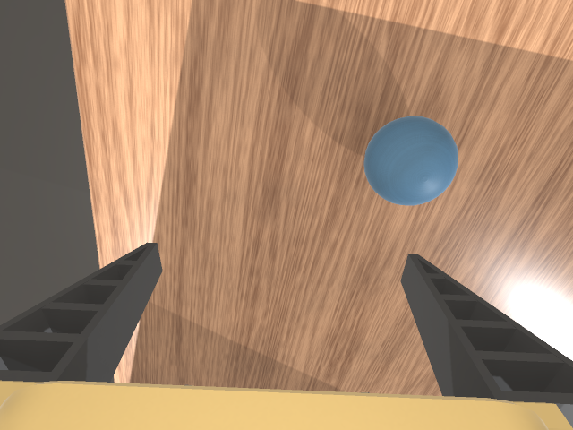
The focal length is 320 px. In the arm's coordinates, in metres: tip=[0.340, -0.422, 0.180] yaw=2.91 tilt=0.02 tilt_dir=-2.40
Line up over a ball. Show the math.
Ball: pixel (411, 160)
Going straight down, the gripper lands at: (285, 155)
Offset right in the picture: about 0.071 m
Offset up in the picture: about 0.018 m
Picture right, in the arm's axes = (cos(yaw), sin(yaw)) = (cos(2.91), sin(2.91)) = (-0.973, 0.230)
Picture up, in the arm's axes = (-sin(yaw), cos(yaw)) = (-0.230, -0.973)
Move = offset right * picture right + offset up * picture up = 0.071 * (-0.973, 0.230) + 0.018 * (-0.230, -0.973) = (-0.073, -0.001) m
Goal = tip + move = (0.340, -0.422) + (-0.073, -0.001) = (0.267, -0.423) m
Length of the move = sqrt((-0.073)^2 + (-0.001)^2) = 0.073 m
Lined up before the move (within 0.02 m)? 0.073 >= 0.02, so no
